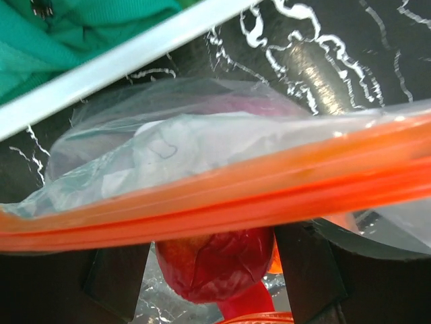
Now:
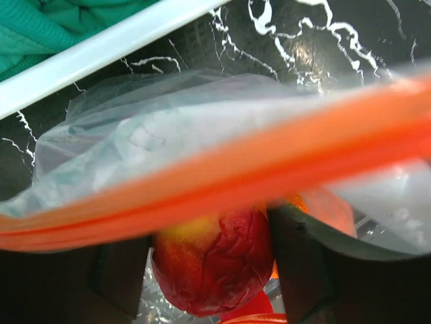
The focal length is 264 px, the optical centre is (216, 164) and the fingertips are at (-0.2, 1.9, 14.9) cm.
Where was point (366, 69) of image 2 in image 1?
[353, 78]
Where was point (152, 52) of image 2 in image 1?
[150, 65]
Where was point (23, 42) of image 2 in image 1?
[33, 62]
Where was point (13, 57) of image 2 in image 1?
[23, 75]
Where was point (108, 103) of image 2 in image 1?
[110, 111]
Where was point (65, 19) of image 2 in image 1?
[70, 39]
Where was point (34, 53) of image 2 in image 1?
[42, 71]
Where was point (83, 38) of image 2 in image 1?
[87, 58]
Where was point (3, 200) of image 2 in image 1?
[12, 202]
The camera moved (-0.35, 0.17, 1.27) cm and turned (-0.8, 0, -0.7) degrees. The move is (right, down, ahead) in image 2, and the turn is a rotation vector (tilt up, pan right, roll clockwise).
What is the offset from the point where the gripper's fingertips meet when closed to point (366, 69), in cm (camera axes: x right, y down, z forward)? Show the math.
Match in image 1: (353, 78)
Lens distortion: small
Without the rotation = (353, 78) rotated by (0.8, 0, 0.7) degrees = (355, 76)
Shift in x = 355 - 366 = -11 px
Pixels from centre = 355 - 216 = 139 px
Depth = (focal length × move right - pixels from centre × move ahead) / shift = (264 × (-0.35) - 139 × 1.27) / (-11) = (-92.4 - 176.53) / (-11) = -268.93 / (-11) = 24.4 cm
Right of the camera ≈ 14.0 cm
Down from the camera ≈ -8.9 cm
From the fingertips = (right, down, depth) - fingertips = (14.0, -8.9, 24.4) - (-0.2, 1.9, 14.9) = (14.2, -10.8, 9.5) cm
Between the fingers? no
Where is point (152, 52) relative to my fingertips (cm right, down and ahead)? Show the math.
Match in image 1: (150, 65)
Lens distortion: small
Without the rotation = (150, 65) rotated by (0.8, 0, 0.7) degrees = (151, 60)
Shift in y = 60 - 52 = 8 px, too small to triangulate
Depth ≈ 21.9 cm
Right of the camera = (x - centre x) × depth / focal length = (152 - 216) × 21.9 / 264 = -5.3 cm
Down from the camera = (y - centre y) × depth / focal length = (52 - 164) × 21.9 / 264 = -9.3 cm
From the fingertips = (right, down, depth) - fingertips = (-5.3, -9.3, 21.9) - (-0.2, 1.9, 14.9) = (-5.1, -11.2, 7.0) cm
Between the fingers? no
